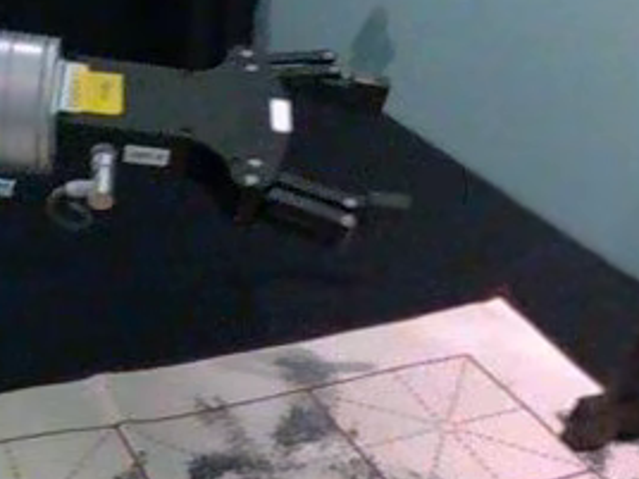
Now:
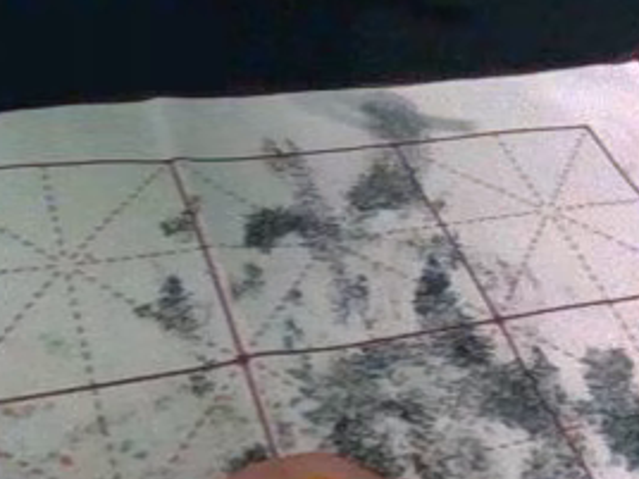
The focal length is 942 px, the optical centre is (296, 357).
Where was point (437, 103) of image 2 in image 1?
[338, 352]
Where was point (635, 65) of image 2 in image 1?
[498, 301]
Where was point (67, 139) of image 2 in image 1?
[24, 417]
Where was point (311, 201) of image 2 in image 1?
[242, 444]
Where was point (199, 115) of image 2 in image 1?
[136, 385]
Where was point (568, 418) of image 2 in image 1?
out of view
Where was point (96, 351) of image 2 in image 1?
out of view
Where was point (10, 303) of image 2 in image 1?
out of view
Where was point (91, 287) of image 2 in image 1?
out of view
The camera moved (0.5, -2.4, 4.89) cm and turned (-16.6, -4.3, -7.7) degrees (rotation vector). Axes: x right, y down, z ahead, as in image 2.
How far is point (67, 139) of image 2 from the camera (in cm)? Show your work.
Same point in image 1: (24, 417)
Lens distortion: small
Corrected for the turn = (24, 417) rotated by (16.6, 4.3, 7.7) degrees = (106, 109)
Shift in x = 106 - 67 = 39 px
Pixels from centre = 106 - 296 = -190 px
Depth = (focal length * move right - pixels from centre * move ahead) / shift = (942 * 0.5 - (-190) * 4.89) / 39 = (471 - (-929.1)) / 39 = 1400.1 / 39 = 35.9 cm
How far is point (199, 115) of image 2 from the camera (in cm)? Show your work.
Same point in image 1: (136, 385)
Lens distortion: small
Corrected for the turn = (136, 385) rotated by (16.6, 4.3, 7.7) degrees = (220, 90)
Shift in y = 90 - 115 = -25 px
Pixels from centre = 90 - 357 = -267 px
Depth = (focal length * move down - pixels from centre * move ahead) / shift = (942 * (-2.4) - (-267) * 4.89) / (-25) = (-2260.8 - (-1305.63)) / (-25) = -955.17 / (-25) = 38.2 cm
